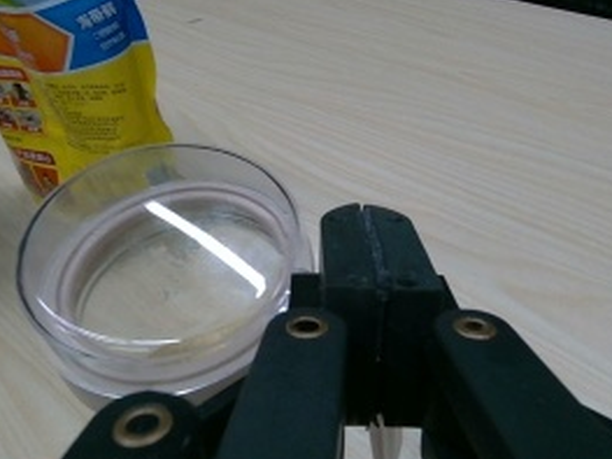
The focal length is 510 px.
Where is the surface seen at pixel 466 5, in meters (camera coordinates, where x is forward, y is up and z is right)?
(0.497, 0.225, 0.162)

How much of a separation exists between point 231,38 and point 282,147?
0.188 metres

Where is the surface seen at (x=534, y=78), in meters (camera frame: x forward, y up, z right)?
(0.392, 0.120, 0.181)

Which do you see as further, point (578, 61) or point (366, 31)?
point (366, 31)

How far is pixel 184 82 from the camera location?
0.420 meters

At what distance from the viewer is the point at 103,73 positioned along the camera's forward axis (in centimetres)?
22.3

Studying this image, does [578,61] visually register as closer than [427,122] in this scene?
No

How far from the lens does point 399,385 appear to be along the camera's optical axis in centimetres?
8.3

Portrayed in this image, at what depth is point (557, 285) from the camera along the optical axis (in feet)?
0.822

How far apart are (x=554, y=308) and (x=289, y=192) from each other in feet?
0.528

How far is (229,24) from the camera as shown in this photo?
0.499 metres

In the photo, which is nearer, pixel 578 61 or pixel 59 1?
pixel 59 1

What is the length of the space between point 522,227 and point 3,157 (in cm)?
34.9

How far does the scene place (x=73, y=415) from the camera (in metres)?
0.220

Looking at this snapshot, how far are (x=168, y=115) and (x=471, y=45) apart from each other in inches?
10.51

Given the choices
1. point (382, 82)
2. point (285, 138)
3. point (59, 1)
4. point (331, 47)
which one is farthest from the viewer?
point (331, 47)

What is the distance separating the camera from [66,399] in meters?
0.226

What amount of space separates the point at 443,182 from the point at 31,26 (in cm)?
23.1

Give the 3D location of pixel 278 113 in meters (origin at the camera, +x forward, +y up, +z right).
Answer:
(0.377, 0.087, -0.021)

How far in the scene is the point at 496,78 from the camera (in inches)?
15.55

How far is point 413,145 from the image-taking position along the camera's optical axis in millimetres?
339

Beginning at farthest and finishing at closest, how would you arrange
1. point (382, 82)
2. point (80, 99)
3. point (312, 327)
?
point (382, 82) > point (80, 99) > point (312, 327)

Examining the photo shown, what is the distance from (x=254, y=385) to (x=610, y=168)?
0.323m
